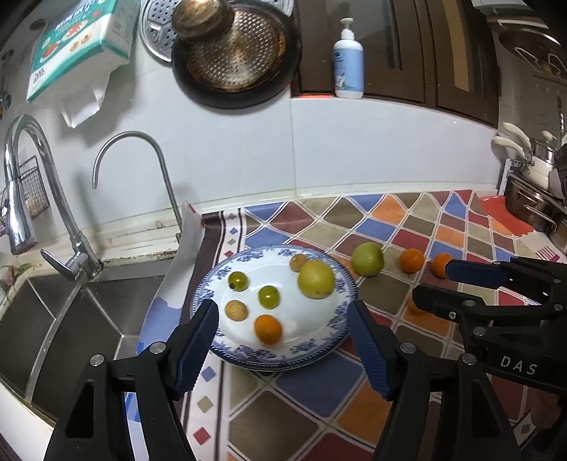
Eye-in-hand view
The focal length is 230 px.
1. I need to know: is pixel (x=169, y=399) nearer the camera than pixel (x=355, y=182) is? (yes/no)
yes
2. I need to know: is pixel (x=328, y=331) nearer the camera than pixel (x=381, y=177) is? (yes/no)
yes
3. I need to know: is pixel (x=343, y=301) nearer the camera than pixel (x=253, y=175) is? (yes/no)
yes
